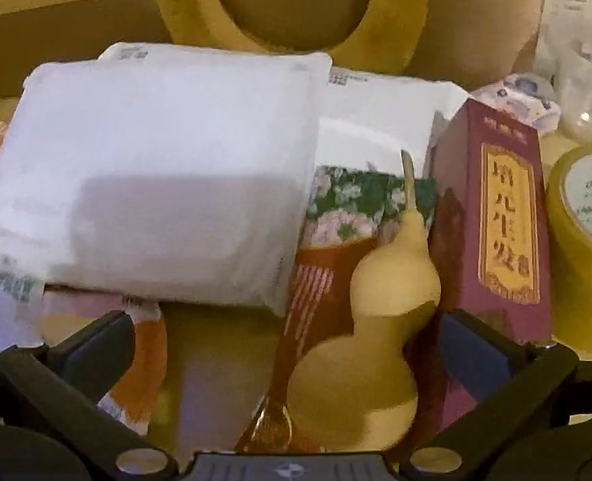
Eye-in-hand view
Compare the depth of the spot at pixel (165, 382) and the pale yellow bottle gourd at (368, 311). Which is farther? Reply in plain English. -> The spot at pixel (165, 382), it's more distant.
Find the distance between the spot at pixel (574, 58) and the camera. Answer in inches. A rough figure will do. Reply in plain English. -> The camera is 11 inches from the spot at pixel (574, 58).
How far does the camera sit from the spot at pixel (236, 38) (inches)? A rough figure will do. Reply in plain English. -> Roughly 13 inches from the viewpoint.
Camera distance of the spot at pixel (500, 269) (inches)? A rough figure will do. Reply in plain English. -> 7 inches, roughly.
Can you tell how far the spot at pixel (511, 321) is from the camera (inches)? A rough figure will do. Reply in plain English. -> 7 inches, roughly.
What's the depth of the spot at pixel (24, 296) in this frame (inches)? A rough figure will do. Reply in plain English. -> Depth: 9 inches.
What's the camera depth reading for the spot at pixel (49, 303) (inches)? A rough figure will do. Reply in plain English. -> I'd say 9 inches.
